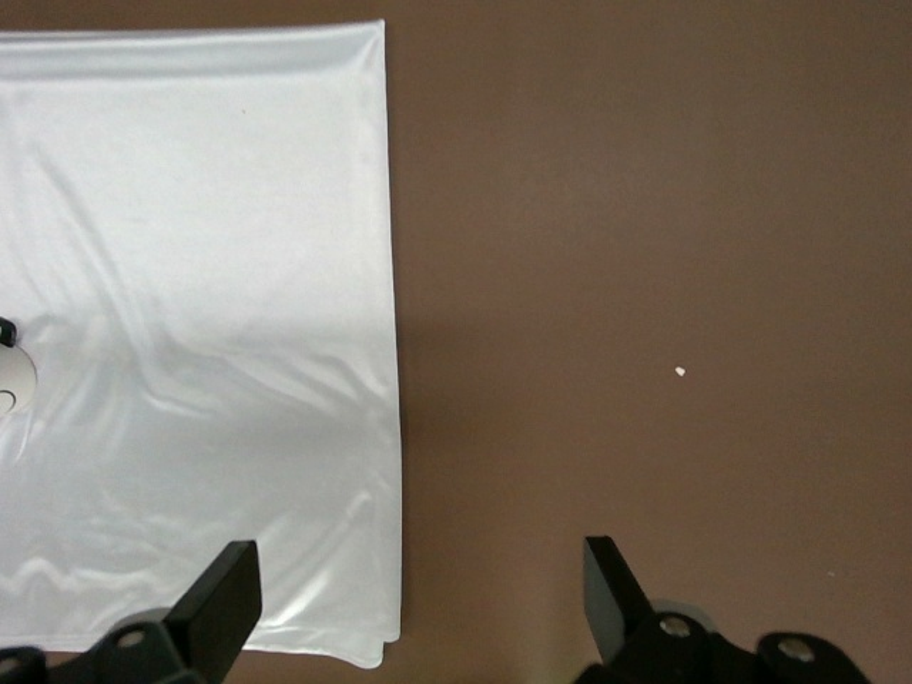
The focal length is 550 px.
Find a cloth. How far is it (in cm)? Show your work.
Location: (197, 270)
Opposite edges: (20, 344), (395, 344)
Span in pixels = 395 − 20 = 375 px
Real span ≈ 43.1 cm
Distance = focal length × real span / span in pixels = 550 × 43.1 / 375 = 63.2 cm
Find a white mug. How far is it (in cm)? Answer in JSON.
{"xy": [17, 369], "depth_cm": 60.8}
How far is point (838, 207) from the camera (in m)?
0.55
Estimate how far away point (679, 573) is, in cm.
62.9
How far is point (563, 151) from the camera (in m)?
0.56
